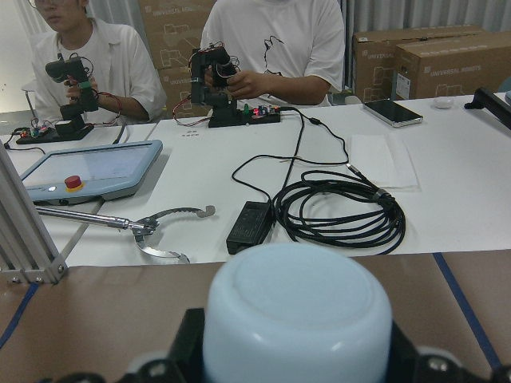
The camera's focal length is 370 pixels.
On the wrist camera, does the arm need to shift up or down to be pointed dead at the white cup?
up
distance camera the white cup
10.8 cm
